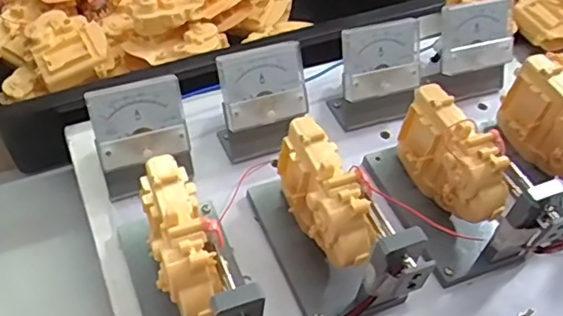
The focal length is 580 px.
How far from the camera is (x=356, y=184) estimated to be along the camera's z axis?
0.350 meters

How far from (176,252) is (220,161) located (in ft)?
0.506

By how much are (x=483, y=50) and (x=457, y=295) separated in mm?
214

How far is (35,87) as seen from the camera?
0.527 metres

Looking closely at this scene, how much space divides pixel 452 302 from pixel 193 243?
188mm

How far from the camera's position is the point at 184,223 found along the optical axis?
323 millimetres

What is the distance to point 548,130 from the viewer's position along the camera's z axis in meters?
0.436

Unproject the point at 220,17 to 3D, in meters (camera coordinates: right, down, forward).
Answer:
(-0.062, -0.144, 0.593)

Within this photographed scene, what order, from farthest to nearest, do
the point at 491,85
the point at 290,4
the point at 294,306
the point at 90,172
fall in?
1. the point at 290,4
2. the point at 491,85
3. the point at 90,172
4. the point at 294,306

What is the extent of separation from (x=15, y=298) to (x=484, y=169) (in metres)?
0.360

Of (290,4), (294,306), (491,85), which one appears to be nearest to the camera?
(294,306)

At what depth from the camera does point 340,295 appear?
37.9cm

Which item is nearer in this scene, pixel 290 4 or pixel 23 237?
pixel 23 237

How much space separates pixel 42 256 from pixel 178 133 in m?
0.166

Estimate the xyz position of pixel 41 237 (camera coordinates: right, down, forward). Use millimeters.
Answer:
(-201, 66, 474)

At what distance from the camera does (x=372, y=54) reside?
0.465 meters

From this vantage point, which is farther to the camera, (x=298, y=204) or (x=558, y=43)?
(x=558, y=43)

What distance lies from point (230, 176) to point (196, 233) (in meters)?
0.135

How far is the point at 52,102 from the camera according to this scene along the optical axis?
47.0 centimetres

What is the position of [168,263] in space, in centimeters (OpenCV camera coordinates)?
(-6.1, 5.8, 31.1)

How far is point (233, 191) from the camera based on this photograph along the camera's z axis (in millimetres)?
439

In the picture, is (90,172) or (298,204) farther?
(90,172)

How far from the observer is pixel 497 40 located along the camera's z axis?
494mm
